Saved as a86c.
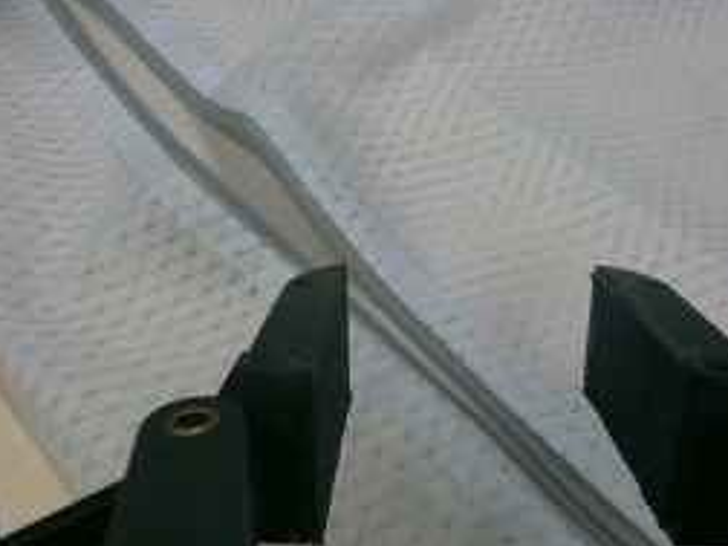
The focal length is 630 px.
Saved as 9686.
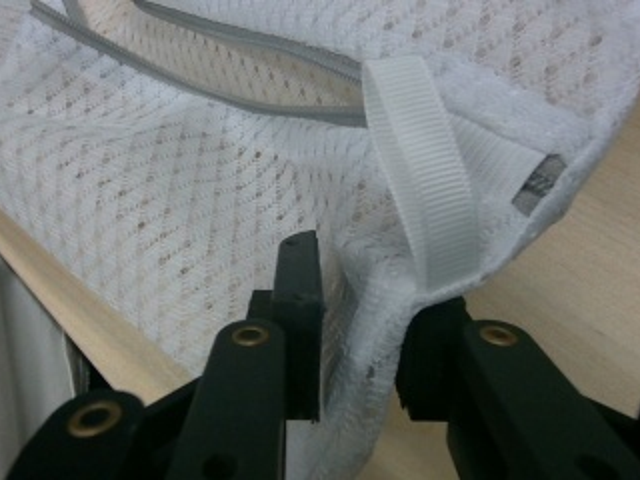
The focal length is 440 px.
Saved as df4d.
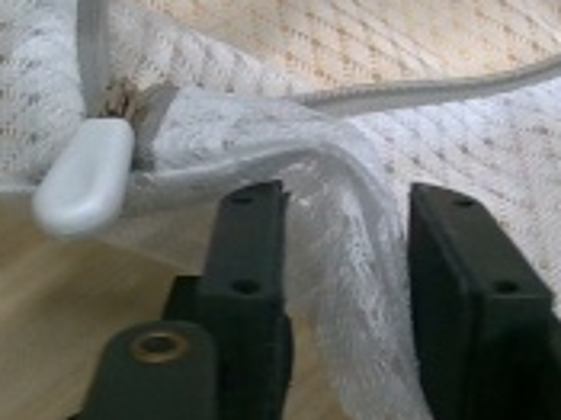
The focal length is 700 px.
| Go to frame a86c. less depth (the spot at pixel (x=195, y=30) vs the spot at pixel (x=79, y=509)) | spot at pixel (x=79, y=509) |
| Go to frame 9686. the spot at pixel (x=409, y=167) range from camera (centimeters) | 8.0 |
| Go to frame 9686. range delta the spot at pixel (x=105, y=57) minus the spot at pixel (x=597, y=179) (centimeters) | 6.5 |
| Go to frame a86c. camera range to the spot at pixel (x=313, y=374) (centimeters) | 7.3 |
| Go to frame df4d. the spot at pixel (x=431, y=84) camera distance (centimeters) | 15.4 |
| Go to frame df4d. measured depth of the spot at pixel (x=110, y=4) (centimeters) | 12.8 |
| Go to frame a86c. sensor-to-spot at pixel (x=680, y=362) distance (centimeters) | 7.2 |
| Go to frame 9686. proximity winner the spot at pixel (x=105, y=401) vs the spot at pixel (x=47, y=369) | spot at pixel (x=105, y=401) |
